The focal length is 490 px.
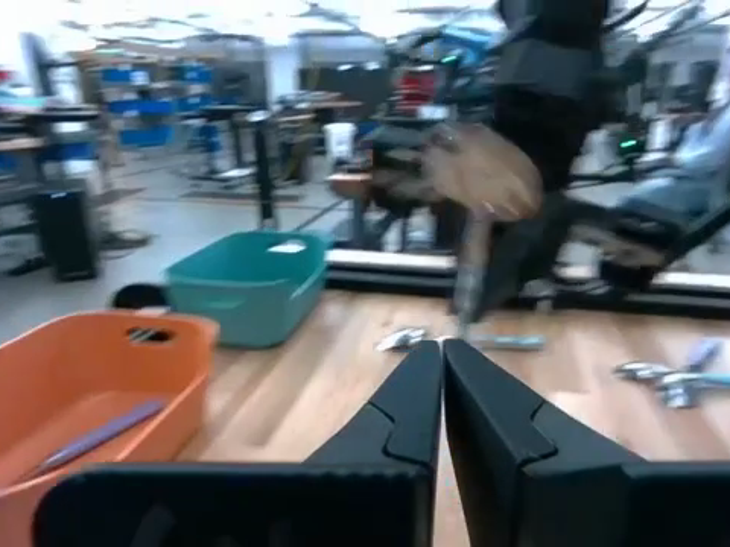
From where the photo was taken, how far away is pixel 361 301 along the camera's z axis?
0.655 meters

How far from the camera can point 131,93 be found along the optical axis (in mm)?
4846

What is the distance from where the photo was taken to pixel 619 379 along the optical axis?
459 millimetres

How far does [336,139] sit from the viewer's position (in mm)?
5188

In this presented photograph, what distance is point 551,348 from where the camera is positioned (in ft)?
1.704

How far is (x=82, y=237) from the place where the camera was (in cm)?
327.6

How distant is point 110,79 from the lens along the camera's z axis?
4.772m

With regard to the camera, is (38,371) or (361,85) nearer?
(38,371)

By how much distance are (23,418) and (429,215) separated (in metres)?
0.344

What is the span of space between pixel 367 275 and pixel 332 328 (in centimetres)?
14.4

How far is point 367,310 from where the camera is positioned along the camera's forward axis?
24.72 inches

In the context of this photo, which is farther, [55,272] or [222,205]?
[222,205]

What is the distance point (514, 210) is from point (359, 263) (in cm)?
50.5

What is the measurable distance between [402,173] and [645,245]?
146 mm

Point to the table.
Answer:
(549, 403)

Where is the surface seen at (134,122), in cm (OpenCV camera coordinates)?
(-223.0, -147.2, 495.0)

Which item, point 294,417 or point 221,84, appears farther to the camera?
point 221,84

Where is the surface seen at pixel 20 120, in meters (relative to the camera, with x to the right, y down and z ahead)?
(-2.335, -1.040, 3.506)
